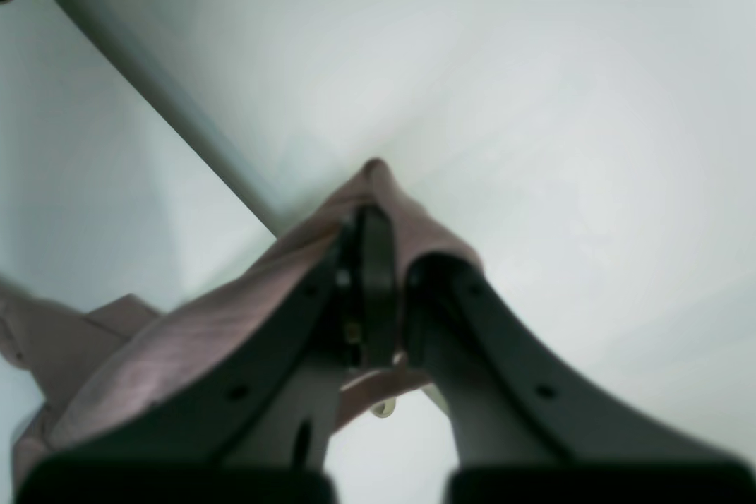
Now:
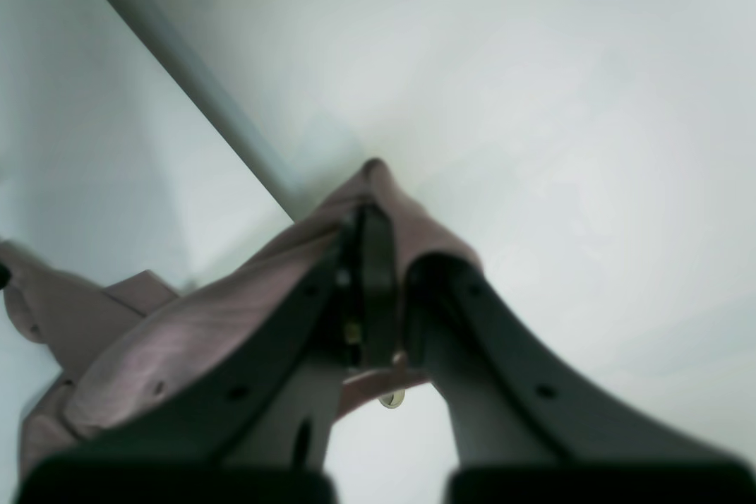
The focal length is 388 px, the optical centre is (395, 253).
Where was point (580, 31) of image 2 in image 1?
[541, 41]
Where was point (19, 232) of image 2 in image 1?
[2, 256]
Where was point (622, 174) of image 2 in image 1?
[593, 177]
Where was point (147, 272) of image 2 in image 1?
[130, 295]
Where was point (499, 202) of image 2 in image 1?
[477, 210]
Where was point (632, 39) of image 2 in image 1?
[591, 46]
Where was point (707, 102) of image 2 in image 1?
[669, 102]
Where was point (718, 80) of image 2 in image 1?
[678, 82]
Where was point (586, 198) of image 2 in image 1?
[561, 202]
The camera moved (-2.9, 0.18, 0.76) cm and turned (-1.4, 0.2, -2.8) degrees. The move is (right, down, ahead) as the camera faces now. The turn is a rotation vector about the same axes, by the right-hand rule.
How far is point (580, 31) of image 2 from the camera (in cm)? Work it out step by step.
Match in image 1: (541, 41)
Lens distortion: small
Without the rotation = (541, 41) rotated by (1.4, -0.2, 2.8) degrees = (552, 36)
Parallax in x = 552 - 580 = -28 px
Pixels from centre = 552 - 395 = 157 px
Depth = (focal length * move right - pixels from centre * move ahead) / parallax = (388 * (-2.9) - 157 * 0.76) / (-28) = (-1125.2 - 119.32) / (-28) = -1244.52 / (-28) = 44.4 cm
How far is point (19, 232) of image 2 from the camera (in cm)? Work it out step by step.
Match in image 1: (2, 256)
Lens distortion: small
Without the rotation = (2, 256) rotated by (1.4, -0.2, 2.8) degrees = (0, 227)
Parallax in x = 0 - 19 = -19 px
Pixels from centre = 0 - 395 = -395 px
Depth = (focal length * move right - pixels from centre * move ahead) / parallax = (388 * (-2.9) - (-395) * 0.76) / (-19) = (-1125.2 - (-300.2)) / (-19) = -825 / (-19) = 43.4 cm
